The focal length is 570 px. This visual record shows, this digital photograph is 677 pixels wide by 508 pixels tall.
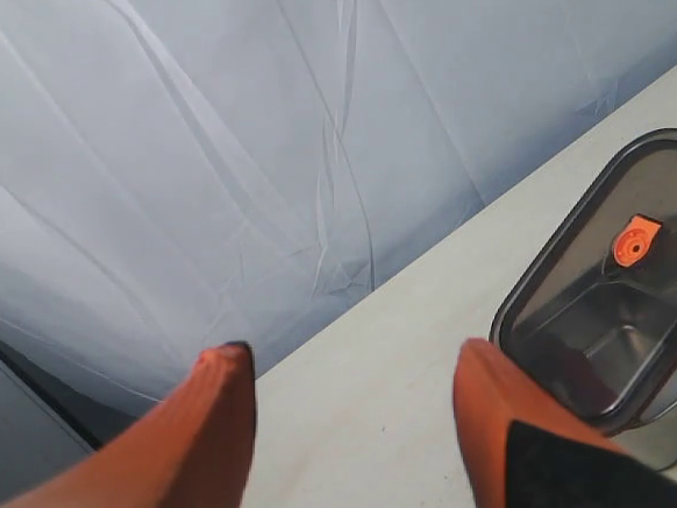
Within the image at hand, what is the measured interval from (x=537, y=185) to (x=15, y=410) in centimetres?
96.2

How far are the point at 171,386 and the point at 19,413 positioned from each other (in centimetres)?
40.4

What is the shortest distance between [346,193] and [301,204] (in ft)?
0.220

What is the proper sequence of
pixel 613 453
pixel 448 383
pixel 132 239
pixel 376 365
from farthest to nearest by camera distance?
pixel 132 239
pixel 376 365
pixel 448 383
pixel 613 453

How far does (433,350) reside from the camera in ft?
2.087

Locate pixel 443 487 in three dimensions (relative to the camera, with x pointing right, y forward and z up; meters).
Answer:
(0.087, 0.484, -0.193)

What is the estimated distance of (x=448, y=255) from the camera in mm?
780

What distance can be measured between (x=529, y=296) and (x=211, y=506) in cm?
45.8

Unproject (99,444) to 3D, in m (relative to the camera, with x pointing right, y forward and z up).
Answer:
(-0.452, 1.118, -0.359)

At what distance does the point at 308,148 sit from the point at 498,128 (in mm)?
300

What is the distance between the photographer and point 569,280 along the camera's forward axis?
508 millimetres

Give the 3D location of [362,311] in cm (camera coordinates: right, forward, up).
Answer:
(3.3, 78.2, -7.8)

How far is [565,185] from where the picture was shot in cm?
76.6

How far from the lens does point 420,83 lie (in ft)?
2.655

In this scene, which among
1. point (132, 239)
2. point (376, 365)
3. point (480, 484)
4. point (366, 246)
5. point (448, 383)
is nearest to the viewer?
point (480, 484)

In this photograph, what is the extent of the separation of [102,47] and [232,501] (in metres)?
0.675

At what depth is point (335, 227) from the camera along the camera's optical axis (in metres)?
0.833

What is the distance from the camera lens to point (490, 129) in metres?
0.863

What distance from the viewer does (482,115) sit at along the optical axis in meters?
0.852

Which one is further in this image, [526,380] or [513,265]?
[513,265]

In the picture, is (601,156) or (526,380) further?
(601,156)

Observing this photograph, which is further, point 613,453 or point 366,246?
point 366,246

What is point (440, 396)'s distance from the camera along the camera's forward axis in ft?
1.878
